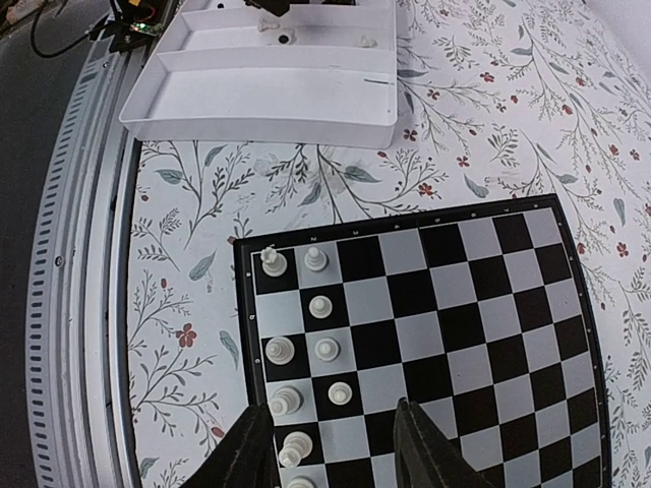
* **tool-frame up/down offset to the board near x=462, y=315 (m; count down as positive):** 0.061
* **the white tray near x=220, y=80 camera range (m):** 0.335
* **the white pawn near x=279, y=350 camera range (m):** 0.222
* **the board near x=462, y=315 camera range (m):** 0.234
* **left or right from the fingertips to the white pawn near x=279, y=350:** left
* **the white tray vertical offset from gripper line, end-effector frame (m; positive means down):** -0.102
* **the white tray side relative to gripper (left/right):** left
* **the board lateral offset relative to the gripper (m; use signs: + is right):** 0.097
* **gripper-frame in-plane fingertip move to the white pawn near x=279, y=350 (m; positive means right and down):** -0.033, 0.073
